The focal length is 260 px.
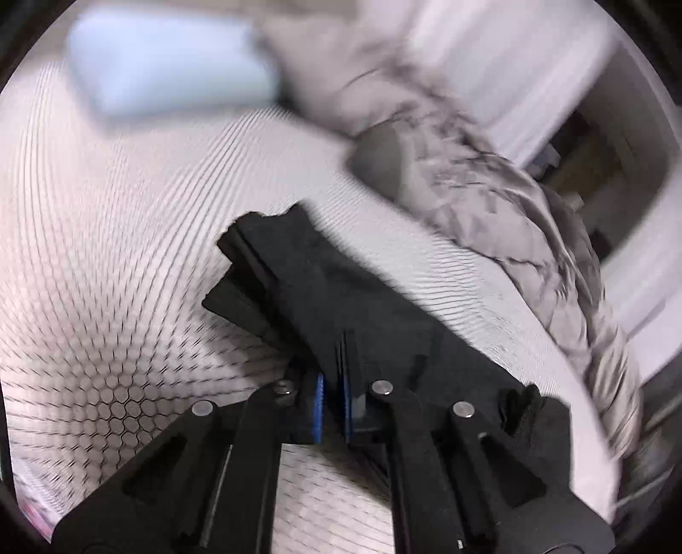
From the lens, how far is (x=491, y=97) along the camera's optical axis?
113.6cm

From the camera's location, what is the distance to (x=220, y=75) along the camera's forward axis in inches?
13.26

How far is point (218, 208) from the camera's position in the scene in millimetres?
268

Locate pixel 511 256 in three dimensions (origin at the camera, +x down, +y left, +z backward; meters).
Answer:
(-0.042, -0.475, -0.594)

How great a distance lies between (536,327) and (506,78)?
1.534 m

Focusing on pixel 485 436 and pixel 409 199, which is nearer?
pixel 485 436

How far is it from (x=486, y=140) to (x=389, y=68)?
1.249 feet

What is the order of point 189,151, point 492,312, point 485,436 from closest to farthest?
point 485,436, point 189,151, point 492,312

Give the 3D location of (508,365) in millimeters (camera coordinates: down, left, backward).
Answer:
(155, -287, -346)

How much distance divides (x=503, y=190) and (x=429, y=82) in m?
0.391

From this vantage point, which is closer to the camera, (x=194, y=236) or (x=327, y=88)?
(x=194, y=236)

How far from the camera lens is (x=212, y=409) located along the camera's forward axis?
0.214 ft

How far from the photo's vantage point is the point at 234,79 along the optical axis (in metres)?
0.363

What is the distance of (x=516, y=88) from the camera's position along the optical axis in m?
1.031

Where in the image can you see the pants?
(341, 298)

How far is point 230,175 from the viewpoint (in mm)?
312

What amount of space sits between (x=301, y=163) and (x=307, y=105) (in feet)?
0.616

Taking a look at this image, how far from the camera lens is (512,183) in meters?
0.622
